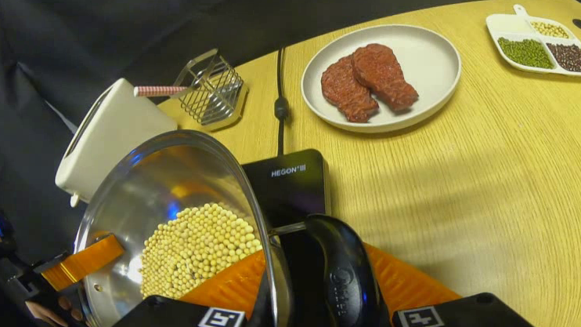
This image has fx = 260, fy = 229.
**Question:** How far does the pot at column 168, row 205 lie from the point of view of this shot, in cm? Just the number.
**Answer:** 23.4

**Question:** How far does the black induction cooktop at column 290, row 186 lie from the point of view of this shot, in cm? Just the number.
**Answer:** 20.7

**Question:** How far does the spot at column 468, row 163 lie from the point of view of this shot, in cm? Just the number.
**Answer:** 18.9

